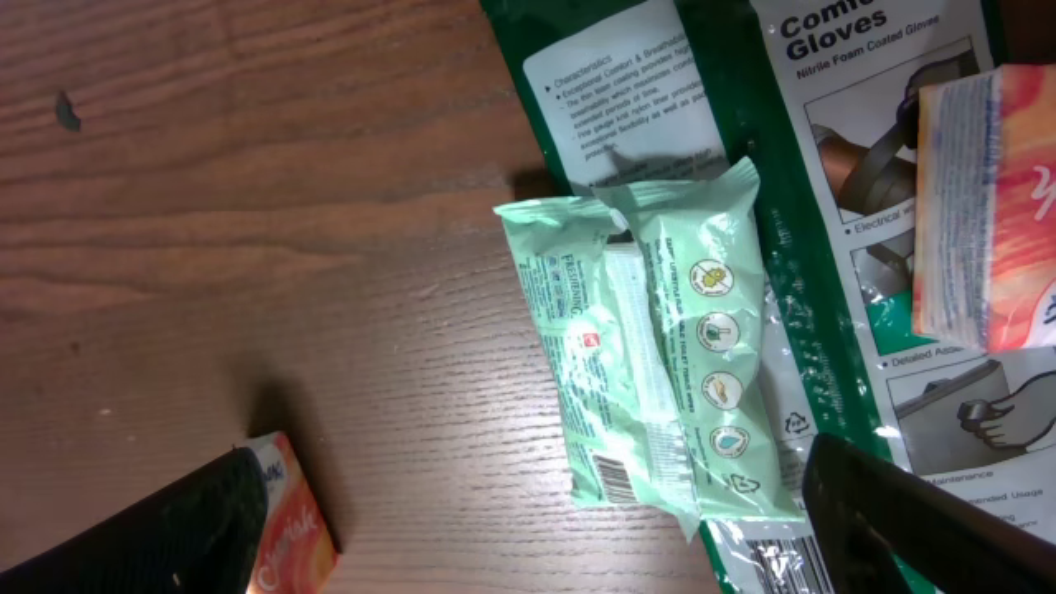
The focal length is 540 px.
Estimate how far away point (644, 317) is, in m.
0.169
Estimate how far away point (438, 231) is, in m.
0.207
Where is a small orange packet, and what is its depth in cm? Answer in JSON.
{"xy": [284, 532], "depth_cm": 22.7}
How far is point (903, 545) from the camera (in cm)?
7.1
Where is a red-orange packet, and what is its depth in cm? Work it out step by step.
Location: (985, 210)
Edges: (984, 73), (984, 350)
Apparent size = 350 - 73 = 277 px
True size ≈ 7.2 cm
Distance = focal length * true size / apparent size = 540 * 7.2 / 277 = 14.0 cm
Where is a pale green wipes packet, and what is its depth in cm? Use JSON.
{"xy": [655, 350], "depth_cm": 17.2}
